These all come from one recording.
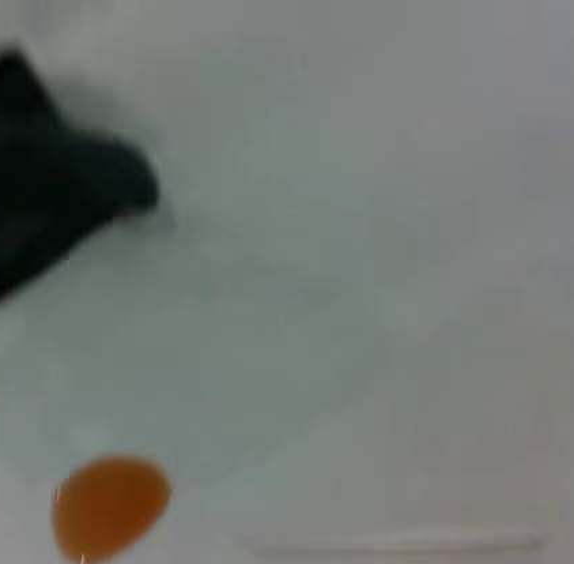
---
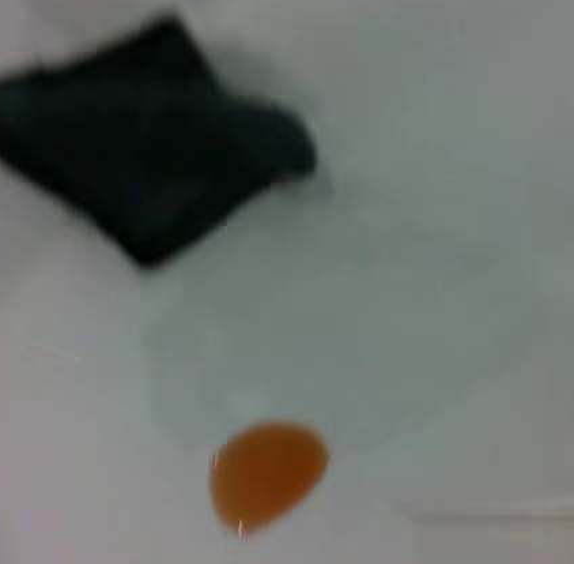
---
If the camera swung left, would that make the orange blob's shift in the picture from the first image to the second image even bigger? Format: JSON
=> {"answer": "yes"}
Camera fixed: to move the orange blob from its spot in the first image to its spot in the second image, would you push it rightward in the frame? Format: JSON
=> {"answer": "yes"}
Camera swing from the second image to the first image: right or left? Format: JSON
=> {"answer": "right"}
